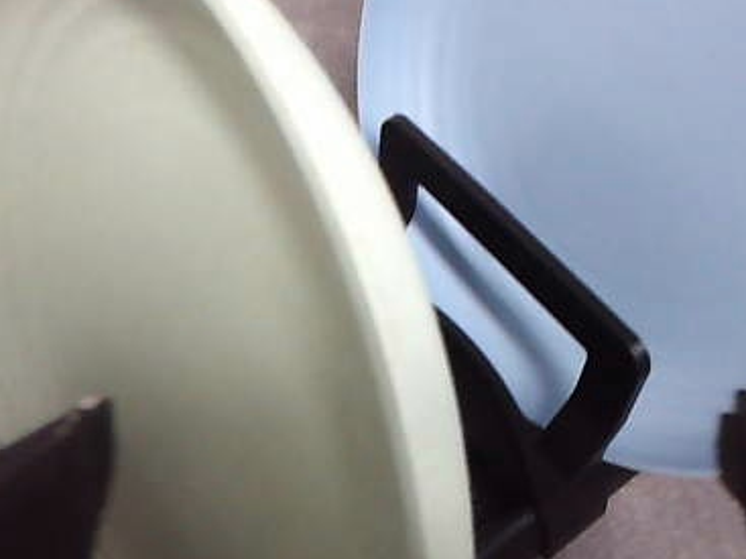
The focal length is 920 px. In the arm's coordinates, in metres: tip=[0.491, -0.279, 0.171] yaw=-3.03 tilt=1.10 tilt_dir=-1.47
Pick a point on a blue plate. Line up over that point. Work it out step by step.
Blue plate: at (714, 96)
Spot straight below the gripper: (420, 425)
Error right in the picture: about 0.078 m
Error up in the picture: about 0.120 m
Picture right, in the arm's axes = (cos(yaw), sin(yaw)) = (cos(-3.03), sin(-3.03)) = (-0.994, -0.111)
Picture up, in the arm's axes = (-sin(yaw), cos(yaw)) = (0.111, -0.994)
Move = error right * picture right + error up * picture up = 0.078 * (-0.994, -0.111) + 0.120 * (0.111, -0.994) = (-0.064, -0.128) m
Target = tip + move = (0.491, -0.279) + (-0.064, -0.128) = (0.427, -0.407) m
Length of the move = sqrt((-0.064)^2 + (-0.128)^2) = 0.143 m
Lined up before the move (within 0.02 m)? 0.143 >= 0.02, so no
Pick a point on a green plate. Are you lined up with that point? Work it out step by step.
Green plate: at (143, 342)
Spot straight below the gripper: (420, 425)
Error right in the picture: about -0.058 m
Error up in the picture: about 0.046 m
Picture right, in the arm's axes = (cos(yaw), sin(yaw)) = (cos(-3.03), sin(-3.03)) = (-0.994, -0.111)
Picture up, in the arm's axes = (-sin(yaw), cos(yaw)) = (0.111, -0.994)
Move = error right * picture right + error up * picture up = -0.058 * (-0.994, -0.111) + 0.046 * (0.111, -0.994) = (0.063, -0.039) m
Target = tip + move = (0.491, -0.279) + (0.063, -0.039) = (0.554, -0.318) m
Length of the move = sqrt(0.063^2 + (-0.039)^2) = 0.074 m
Lined up (within 0.02 m)? 0.074 >= 0.02, so no
